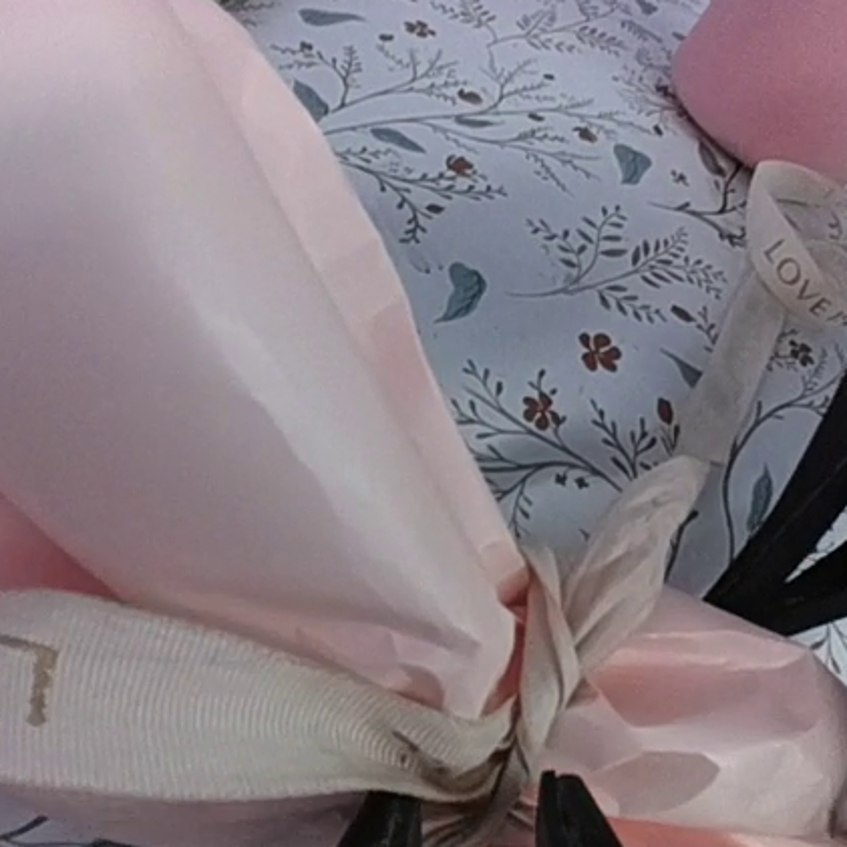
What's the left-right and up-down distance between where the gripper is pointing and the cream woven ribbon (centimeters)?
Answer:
5.2 to the left; 3.3 up
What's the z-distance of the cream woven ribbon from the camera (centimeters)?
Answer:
6.7
